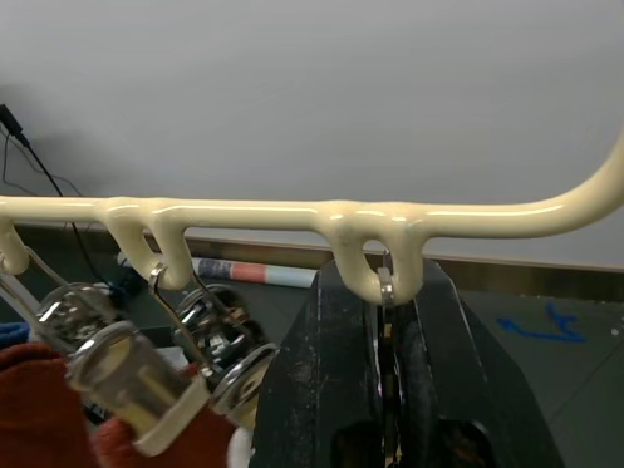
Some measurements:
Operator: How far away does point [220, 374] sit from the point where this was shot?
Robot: Roughly 11.4 cm from the viewpoint.
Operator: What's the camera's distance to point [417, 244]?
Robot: I'd say 6.9 cm.
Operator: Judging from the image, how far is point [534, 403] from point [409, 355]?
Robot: My estimate is 1.7 cm.
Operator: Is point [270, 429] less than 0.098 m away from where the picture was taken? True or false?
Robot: True.
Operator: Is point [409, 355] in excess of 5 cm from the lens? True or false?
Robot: True.
